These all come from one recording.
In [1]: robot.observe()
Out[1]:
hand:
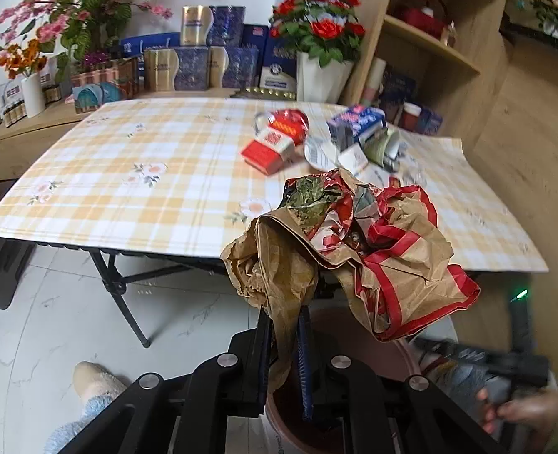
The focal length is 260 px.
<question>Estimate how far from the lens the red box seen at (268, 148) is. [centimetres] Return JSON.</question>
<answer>{"result_cm": 36.7}</answer>
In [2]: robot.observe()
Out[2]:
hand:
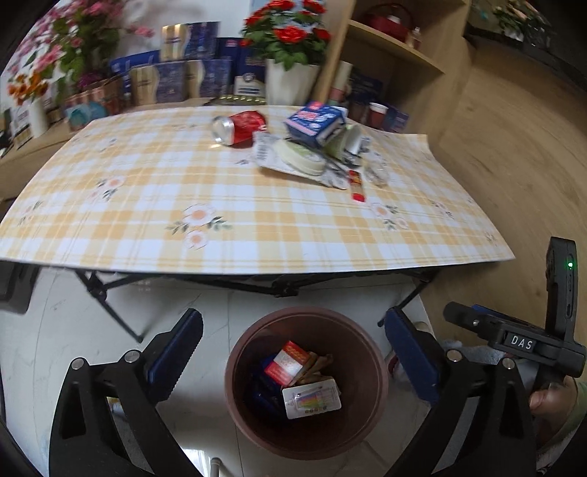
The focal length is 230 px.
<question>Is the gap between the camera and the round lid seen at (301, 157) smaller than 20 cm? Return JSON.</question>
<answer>{"result": false}</answer>
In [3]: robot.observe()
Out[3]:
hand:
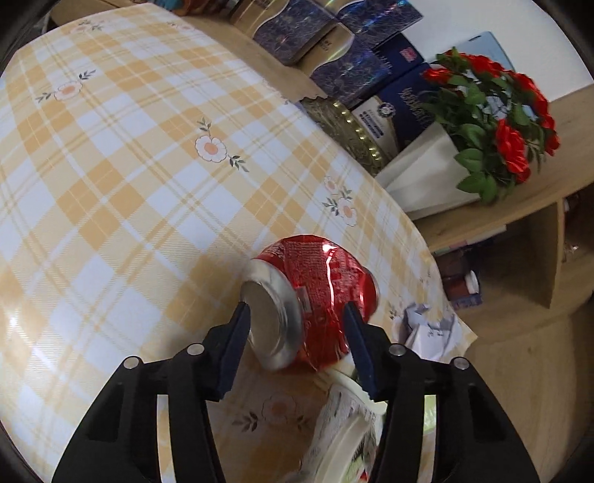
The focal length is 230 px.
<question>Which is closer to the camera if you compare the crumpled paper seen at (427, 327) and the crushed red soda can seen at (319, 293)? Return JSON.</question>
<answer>{"result": "crushed red soda can"}</answer>
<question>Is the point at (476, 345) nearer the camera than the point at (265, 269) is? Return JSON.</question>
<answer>{"result": false}</answer>
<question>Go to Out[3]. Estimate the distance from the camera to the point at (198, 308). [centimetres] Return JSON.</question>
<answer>{"result_cm": 13.3}</answer>
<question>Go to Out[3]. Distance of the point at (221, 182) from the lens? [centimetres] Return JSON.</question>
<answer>{"result_cm": 17.3}</answer>
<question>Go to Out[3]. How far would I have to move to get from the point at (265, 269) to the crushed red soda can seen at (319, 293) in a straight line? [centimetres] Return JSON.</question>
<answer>{"result_cm": 5.0}</answer>
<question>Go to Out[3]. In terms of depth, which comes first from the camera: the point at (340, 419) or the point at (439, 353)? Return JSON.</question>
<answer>{"result": "point at (340, 419)"}</answer>
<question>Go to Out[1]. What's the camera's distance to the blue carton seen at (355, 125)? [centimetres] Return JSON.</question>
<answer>{"result_cm": 41.9}</answer>
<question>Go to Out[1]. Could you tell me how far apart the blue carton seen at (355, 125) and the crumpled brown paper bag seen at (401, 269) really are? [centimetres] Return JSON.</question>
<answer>{"result_cm": 37.4}</answer>
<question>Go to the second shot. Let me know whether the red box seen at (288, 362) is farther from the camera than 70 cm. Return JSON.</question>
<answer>{"result": false}</answer>
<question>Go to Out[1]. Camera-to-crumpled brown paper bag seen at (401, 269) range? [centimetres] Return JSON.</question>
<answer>{"result_cm": 11.4}</answer>
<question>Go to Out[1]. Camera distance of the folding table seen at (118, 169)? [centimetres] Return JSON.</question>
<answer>{"result_cm": 34.0}</answer>
